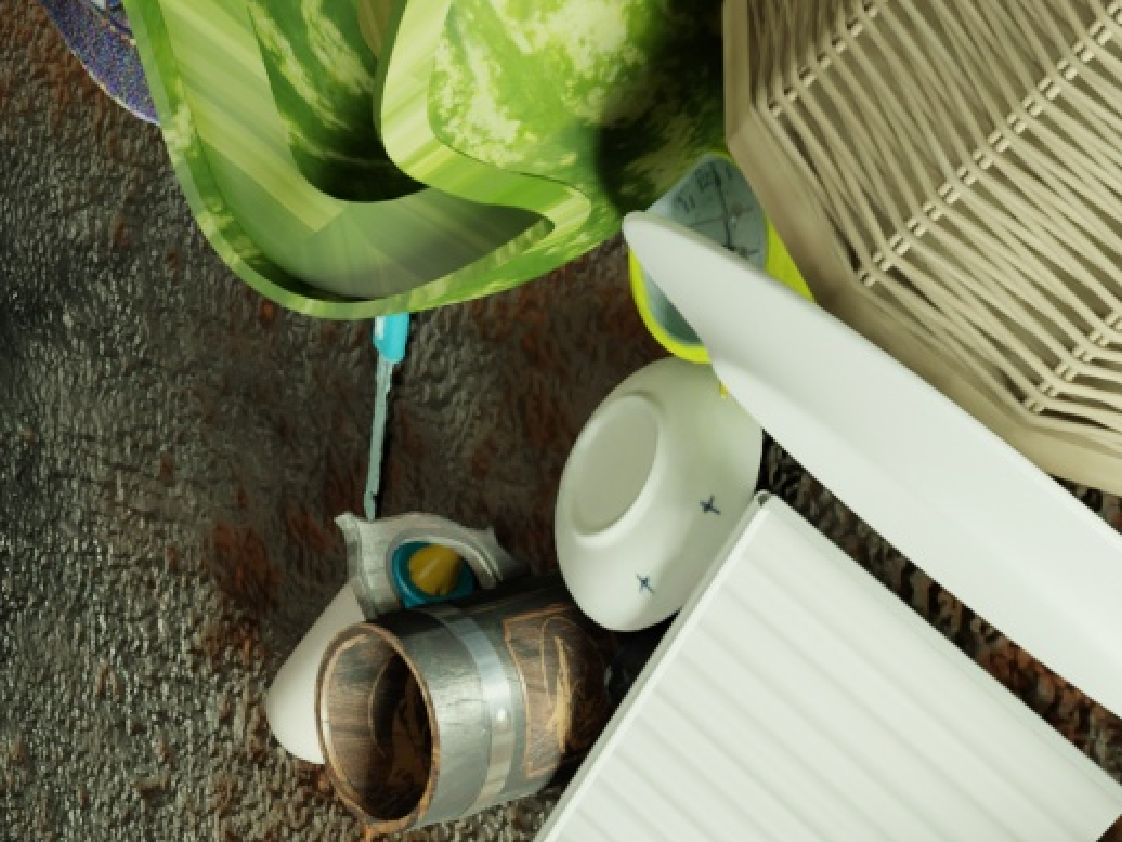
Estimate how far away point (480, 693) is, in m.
0.70
